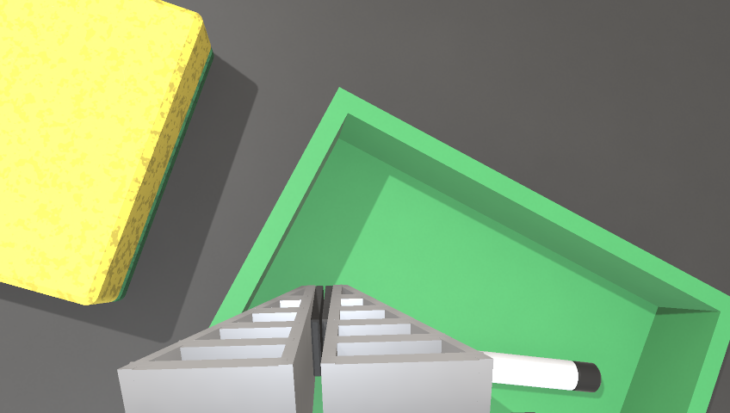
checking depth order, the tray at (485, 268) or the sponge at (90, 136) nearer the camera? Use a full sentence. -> Between the tray at (485, 268) and the sponge at (90, 136), the one more in the foreground is the sponge.
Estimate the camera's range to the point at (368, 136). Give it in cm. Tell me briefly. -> From the lens, the point at (368, 136) is about 15.8cm away.
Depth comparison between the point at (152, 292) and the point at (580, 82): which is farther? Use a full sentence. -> Measured from the camera, the farther of the point at (152, 292) and the point at (580, 82) is the point at (580, 82).
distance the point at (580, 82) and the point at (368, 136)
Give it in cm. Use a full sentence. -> As the crow flies, the point at (580, 82) to the point at (368, 136) is 9.2cm.
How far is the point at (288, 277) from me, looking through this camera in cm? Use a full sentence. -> The estimated depth of the point at (288, 277) from the camera is 16.5cm.
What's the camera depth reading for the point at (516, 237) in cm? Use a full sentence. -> Looking through the camera, the point at (516, 237) is about 17.8cm away.
